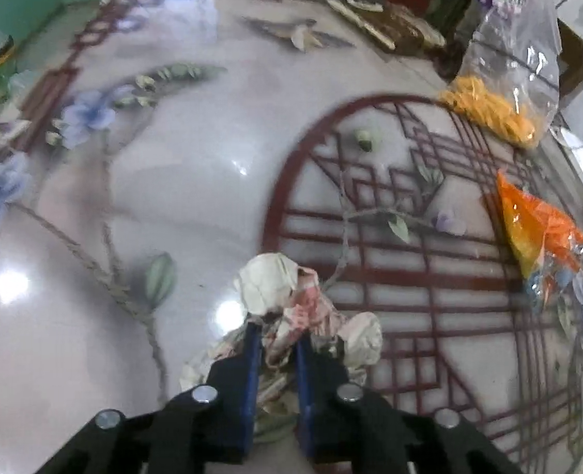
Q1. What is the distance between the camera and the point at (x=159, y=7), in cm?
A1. 29.0 centimetres.

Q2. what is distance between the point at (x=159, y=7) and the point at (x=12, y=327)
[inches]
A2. 14.7 inches.

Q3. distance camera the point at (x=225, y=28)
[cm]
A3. 28.5 centimetres.

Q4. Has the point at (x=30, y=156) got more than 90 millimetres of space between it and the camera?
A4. Yep.

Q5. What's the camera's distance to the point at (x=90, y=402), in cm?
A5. 11.9 centimetres.

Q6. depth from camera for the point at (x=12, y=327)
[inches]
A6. 4.8 inches.

